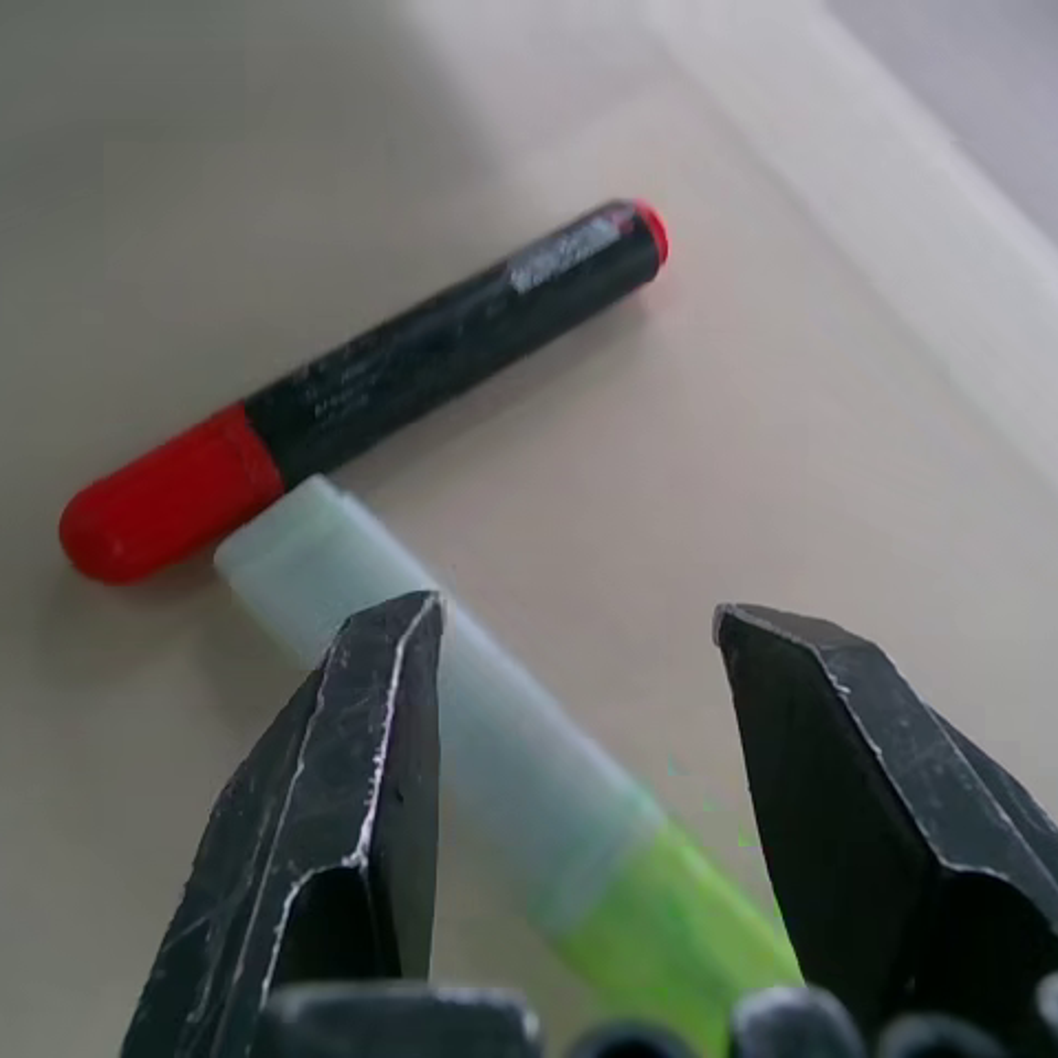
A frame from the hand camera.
To fit around the red marker, the fingers should spread 0.6 in.
Judging from the image, the red marker is about 4.5 in long.
Along the camera's viewing axis, the highlighter is 4.6 in out.
